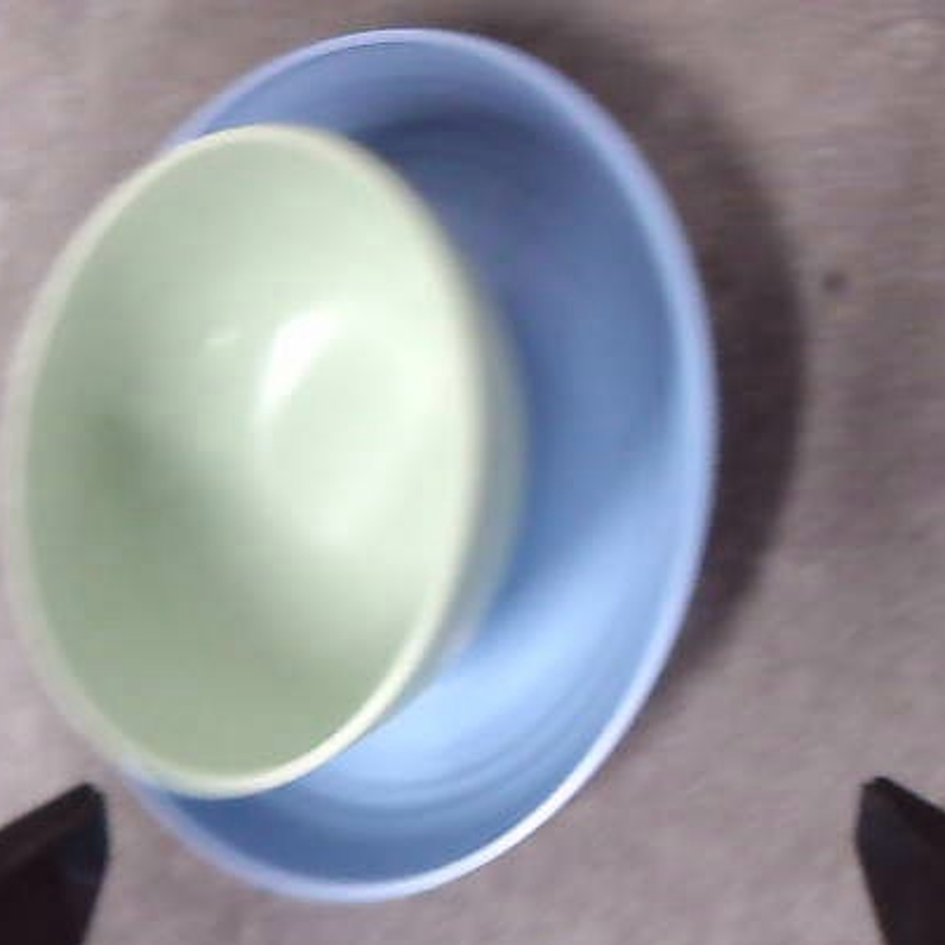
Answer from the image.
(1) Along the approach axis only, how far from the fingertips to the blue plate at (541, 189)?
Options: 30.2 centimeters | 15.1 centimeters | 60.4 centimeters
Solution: 15.1 centimeters
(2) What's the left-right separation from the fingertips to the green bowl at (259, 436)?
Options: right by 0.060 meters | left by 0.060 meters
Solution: left by 0.060 meters
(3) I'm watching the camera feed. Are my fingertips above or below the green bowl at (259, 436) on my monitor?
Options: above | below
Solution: below
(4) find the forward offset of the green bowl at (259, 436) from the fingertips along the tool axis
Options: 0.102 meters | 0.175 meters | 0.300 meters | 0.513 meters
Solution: 0.175 meters
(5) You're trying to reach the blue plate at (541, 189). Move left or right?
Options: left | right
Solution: right
